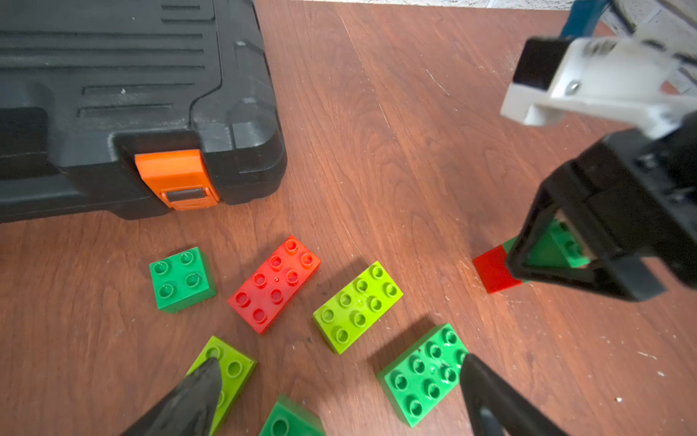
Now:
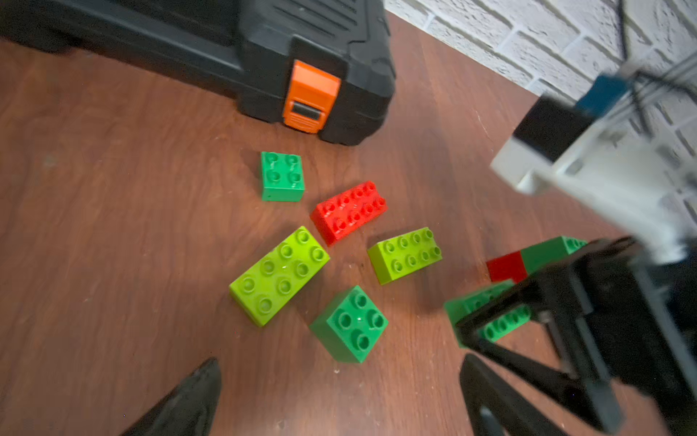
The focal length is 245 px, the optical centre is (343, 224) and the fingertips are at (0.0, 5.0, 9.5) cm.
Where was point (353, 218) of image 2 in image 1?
[276, 296]
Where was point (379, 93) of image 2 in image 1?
[254, 143]
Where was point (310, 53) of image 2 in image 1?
[147, 141]
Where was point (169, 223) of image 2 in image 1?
[67, 391]
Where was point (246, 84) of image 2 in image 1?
[99, 202]
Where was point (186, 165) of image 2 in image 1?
[77, 311]
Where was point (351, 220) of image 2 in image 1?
[274, 300]
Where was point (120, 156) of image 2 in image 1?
[2, 336]
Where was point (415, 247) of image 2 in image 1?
[362, 298]
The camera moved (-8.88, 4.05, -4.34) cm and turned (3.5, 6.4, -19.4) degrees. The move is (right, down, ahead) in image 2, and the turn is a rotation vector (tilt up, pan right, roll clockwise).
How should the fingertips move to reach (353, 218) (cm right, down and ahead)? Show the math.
In image 1: (276, 296)
Lens distortion: small
With the camera's turn undone = (276, 296) rotated by (-3.5, -6.4, 19.4) degrees = (220, 283)
Parallax in x = 220 - 353 = -133 px
Pixels from centre = 220 - 343 = -123 px
Depth = (focal length * move right - pixels from centre * move ahead) / parallax = (245 * (-8.88) - (-123) * (-4.34)) / (-133) = (-2175.6 - 533.82) / (-133) = -2709.42 / (-133) = 20.4 cm
Right of the camera = (x - centre x) * depth / focal length = (353 - 343) * 20.4 / 245 = 0.8 cm
Down from the camera = (y - centre y) * depth / focal length = (218 - 224) * 20.4 / 245 = -0.5 cm
From the fingertips = (right, down, depth) - fingertips = (0.8, -0.5, 20.4) - (0.0, 5.0, 9.5) = (0.8, -5.5, 10.9) cm
Between the fingers? no
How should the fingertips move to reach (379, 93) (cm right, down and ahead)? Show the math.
In image 1: (254, 143)
Lens distortion: small
With the camera's turn undone = (254, 143) rotated by (-3.5, -6.4, 19.4) degrees = (255, 126)
Parallax in x = 255 - 379 = -124 px
Pixels from centre = 255 - 343 = -88 px
Depth = (focal length * move right - pixels from centre * move ahead) / parallax = (245 * (-8.88) - (-88) * (-4.34)) / (-124) = (-2175.6 - 381.92) / (-124) = -2557.52 / (-124) = 20.6 cm
Right of the camera ≈ 3.0 cm
Down from the camera ≈ -10.3 cm
From the fingertips = (right, down, depth) - fingertips = (3.0, -10.3, 20.6) - (0.0, 5.0, 9.5) = (3.0, -15.3, 11.1) cm
Between the fingers? no
